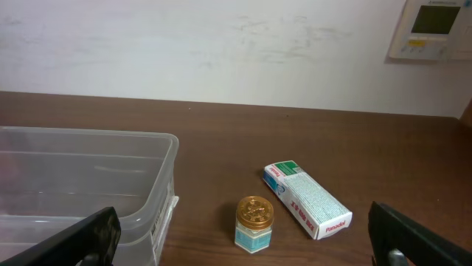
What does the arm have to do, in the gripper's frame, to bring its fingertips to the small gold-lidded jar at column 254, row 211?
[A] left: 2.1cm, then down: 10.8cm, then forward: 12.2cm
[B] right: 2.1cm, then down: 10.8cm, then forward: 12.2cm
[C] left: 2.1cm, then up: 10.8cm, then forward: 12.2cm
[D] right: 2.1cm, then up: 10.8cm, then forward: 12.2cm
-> B
